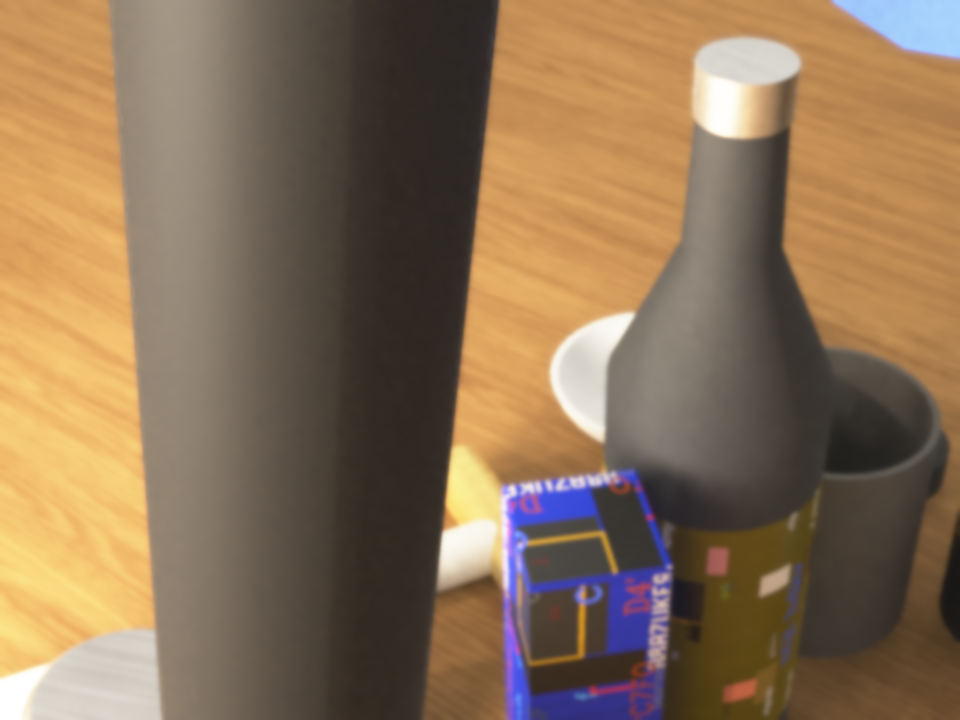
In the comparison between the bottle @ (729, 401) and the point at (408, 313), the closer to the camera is the point at (408, 313).
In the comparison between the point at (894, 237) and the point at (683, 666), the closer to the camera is the point at (683, 666).
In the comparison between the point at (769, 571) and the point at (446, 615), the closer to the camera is the point at (769, 571).
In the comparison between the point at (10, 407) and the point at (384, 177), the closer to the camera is the point at (384, 177).
